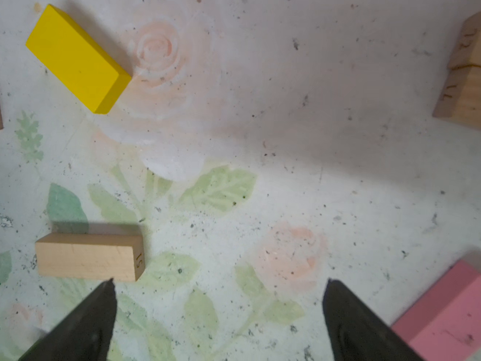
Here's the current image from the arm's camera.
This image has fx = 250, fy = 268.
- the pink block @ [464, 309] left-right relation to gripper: Right.
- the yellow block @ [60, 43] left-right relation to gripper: Left.
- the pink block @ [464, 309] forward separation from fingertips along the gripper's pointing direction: 0.9 inches.
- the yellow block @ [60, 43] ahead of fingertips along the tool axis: 4.0 inches.
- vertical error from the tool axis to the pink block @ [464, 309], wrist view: Down by 1.8 inches.
